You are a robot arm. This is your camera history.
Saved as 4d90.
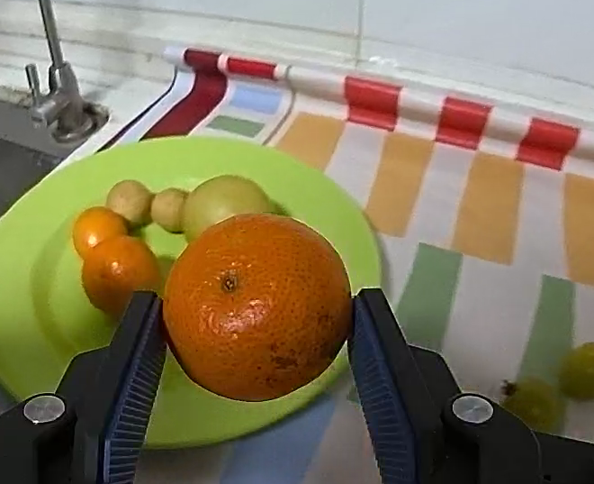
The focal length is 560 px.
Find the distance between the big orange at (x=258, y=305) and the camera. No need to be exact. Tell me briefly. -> Around 108 millimeters.
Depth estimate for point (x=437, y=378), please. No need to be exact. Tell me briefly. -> I'd estimate 92 millimeters.
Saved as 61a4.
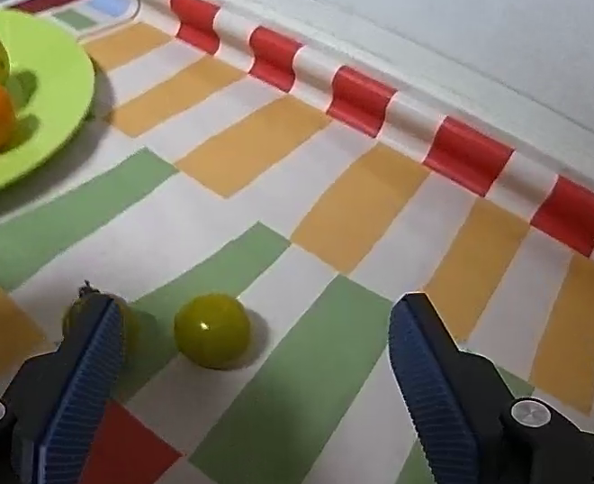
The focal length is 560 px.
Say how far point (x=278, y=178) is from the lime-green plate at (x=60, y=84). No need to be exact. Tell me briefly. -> Close to 141 millimeters.
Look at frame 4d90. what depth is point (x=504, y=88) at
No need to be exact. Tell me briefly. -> It's roughly 376 millimeters from the lens.
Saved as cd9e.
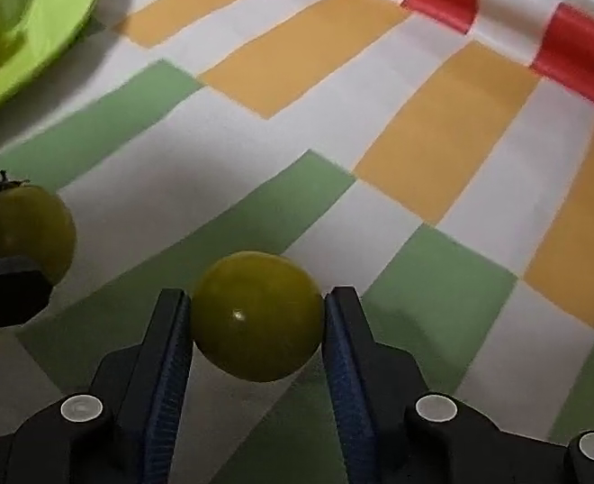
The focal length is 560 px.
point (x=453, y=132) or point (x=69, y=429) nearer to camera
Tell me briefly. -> Point (x=69, y=429), it seems.
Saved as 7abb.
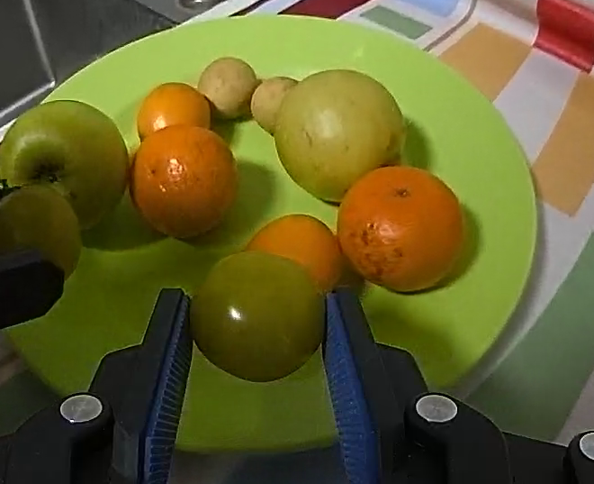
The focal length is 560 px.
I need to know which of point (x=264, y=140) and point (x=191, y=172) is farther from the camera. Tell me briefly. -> Point (x=264, y=140) is more distant.
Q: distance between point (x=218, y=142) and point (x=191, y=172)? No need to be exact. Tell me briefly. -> My estimate is 16 millimeters.
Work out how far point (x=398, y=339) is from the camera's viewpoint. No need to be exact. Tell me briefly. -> About 175 millimeters from the camera.
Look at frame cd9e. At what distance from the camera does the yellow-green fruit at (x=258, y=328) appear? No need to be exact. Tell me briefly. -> I'd say 110 millimeters.
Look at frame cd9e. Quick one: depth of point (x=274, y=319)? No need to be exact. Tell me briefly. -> I'd say 111 millimeters.
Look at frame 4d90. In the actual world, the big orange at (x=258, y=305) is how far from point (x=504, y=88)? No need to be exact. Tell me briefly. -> About 335 millimeters.
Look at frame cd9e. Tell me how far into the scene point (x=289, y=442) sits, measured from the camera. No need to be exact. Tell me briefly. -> 136 millimeters, roughly.
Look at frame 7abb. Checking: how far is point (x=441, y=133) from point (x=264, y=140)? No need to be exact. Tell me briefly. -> I get 78 millimeters.
